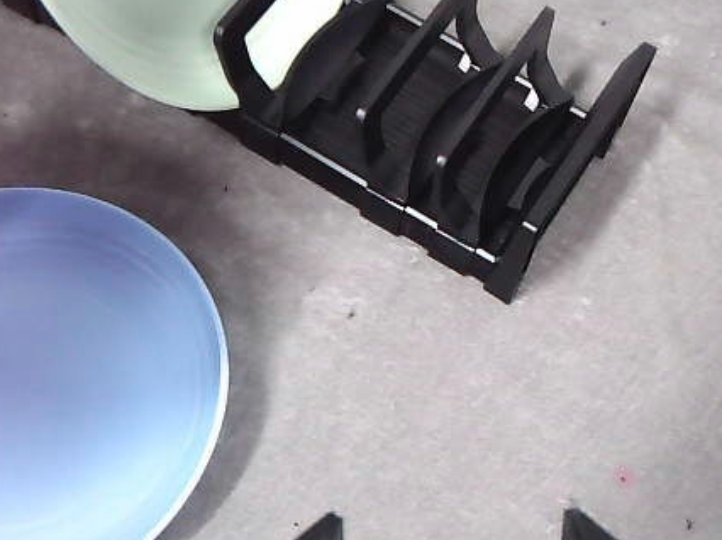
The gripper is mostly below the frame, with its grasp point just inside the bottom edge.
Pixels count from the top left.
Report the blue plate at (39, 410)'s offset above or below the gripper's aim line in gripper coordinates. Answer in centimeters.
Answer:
down 8.2 centimeters
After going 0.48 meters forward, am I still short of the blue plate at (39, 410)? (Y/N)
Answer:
N
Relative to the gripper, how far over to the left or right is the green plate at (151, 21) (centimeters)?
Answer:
left 14.0 centimeters
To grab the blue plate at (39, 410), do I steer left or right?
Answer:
left
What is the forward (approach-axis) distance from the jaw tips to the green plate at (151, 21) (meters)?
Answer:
0.288 meters
